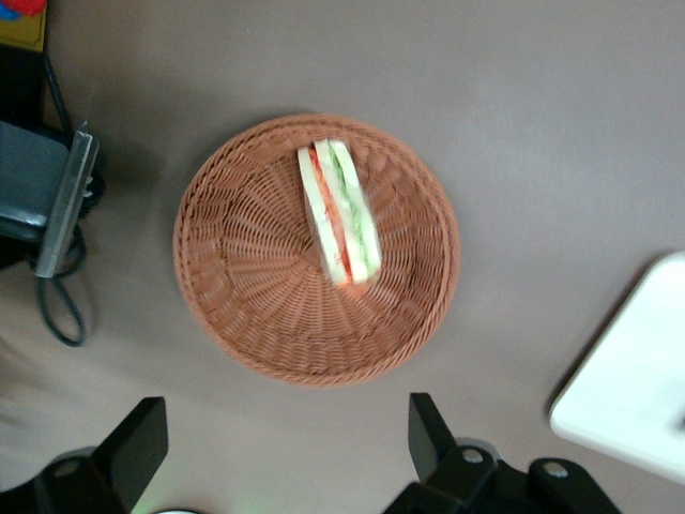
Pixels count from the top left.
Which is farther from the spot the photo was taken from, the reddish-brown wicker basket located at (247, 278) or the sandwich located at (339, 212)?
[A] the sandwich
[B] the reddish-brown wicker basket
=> [B] the reddish-brown wicker basket
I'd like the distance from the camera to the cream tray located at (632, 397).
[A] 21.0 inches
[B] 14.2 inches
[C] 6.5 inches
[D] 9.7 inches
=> [A] 21.0 inches
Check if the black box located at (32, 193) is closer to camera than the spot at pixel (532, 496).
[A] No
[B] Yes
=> [A] No
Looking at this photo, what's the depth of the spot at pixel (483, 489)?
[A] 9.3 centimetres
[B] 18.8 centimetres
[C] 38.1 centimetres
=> [A] 9.3 centimetres
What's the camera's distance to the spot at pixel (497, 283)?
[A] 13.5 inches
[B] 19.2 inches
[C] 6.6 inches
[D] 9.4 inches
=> [B] 19.2 inches
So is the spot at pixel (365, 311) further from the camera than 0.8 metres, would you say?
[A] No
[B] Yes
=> [A] No
